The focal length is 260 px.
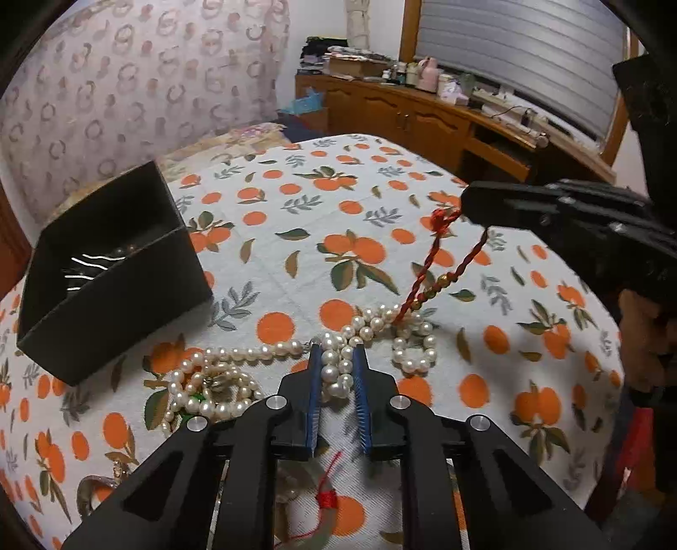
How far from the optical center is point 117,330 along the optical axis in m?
0.106

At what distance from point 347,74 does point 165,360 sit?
6.168ft

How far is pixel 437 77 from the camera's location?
1.095m

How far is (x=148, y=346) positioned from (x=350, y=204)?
19.3cm

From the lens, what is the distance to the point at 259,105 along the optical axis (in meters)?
1.621

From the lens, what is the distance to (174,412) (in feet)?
0.337

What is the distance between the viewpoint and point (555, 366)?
0.440ft

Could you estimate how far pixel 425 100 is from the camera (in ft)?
3.358

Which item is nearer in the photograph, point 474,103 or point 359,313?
point 359,313

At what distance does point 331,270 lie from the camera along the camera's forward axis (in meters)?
0.172

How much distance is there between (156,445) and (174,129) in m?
2.086

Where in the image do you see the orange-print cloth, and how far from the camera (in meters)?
(360, 178), 0.257 meters

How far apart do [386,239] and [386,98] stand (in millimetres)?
1467

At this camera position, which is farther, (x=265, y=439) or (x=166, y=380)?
(x=166, y=380)

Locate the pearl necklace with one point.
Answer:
(334,368)

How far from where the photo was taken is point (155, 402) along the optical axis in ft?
0.343

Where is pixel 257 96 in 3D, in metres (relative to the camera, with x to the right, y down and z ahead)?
(-0.627, -1.488, 1.550)

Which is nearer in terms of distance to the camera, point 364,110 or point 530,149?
point 530,149

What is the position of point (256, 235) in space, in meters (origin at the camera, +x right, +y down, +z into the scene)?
(-0.062, -0.040, 0.188)
